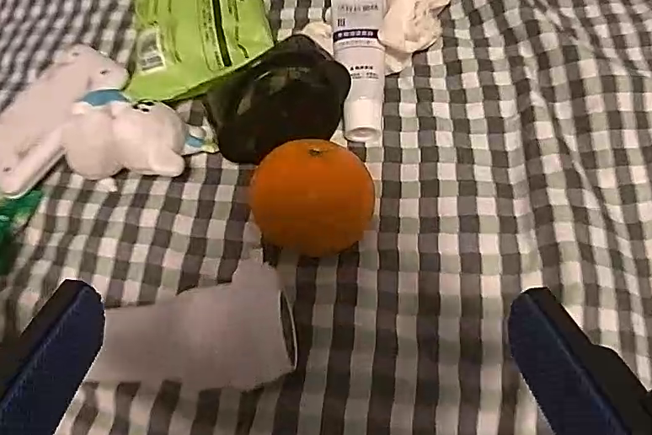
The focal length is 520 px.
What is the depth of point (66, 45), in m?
0.35
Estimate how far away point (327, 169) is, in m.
0.22
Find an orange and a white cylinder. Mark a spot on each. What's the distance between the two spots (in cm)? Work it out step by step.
Orange: at (313, 197), depth ≈ 21.7 cm
White cylinder: at (216, 338), depth ≈ 19.2 cm
Offset in the image plane ≈ 6.6 cm
Depth offset = 21.7 - 19.2 = 2.5 cm
Total distance = √(offset in the image plane² + depth offset²) = √(6.6² + 2.5²) = 7.1 cm
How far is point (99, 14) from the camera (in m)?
0.37
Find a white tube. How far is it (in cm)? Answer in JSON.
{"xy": [361, 56], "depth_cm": 28.1}
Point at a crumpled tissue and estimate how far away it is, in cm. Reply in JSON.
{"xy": [414, 9], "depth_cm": 27.6}
